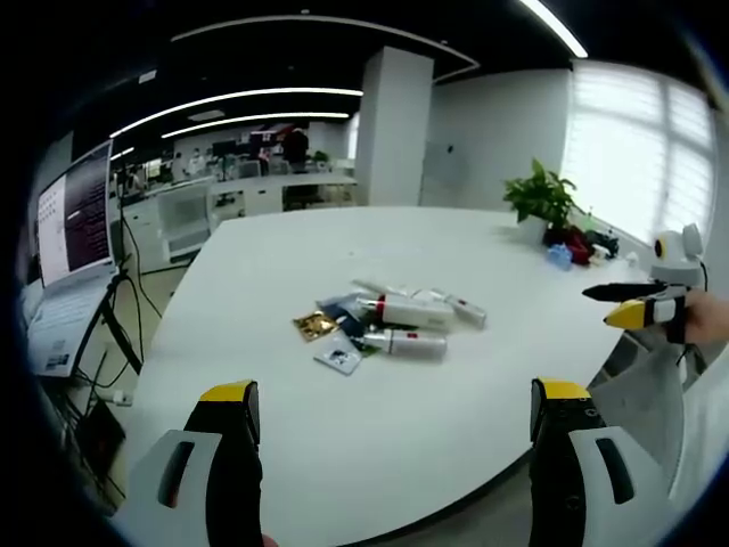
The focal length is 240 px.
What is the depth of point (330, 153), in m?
5.472
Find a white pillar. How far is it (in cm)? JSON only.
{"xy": [399, 76], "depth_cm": 205.4}
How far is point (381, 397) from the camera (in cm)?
28.0
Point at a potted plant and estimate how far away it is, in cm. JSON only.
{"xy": [540, 198], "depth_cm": 85.3}
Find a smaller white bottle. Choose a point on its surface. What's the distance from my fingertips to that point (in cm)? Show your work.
Where the fingertips would meet: pixel (382, 373), depth: about 12.4 cm
Smaller white bottle: pixel (391, 308), depth: about 39.0 cm
Ahead = object depth - fingertip depth = 39.0 - 12.4 = 26.6 cm
Right of the fingertips: about 0.9 cm
Down from the fingertips: about -0.6 cm
Straight-line distance = sqrt(ahead^2 + right^2 + down^2) = sqrt(26.6^2 + 0.9^2 + (-0.6)^2) = 26.6 cm
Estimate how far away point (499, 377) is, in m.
0.312
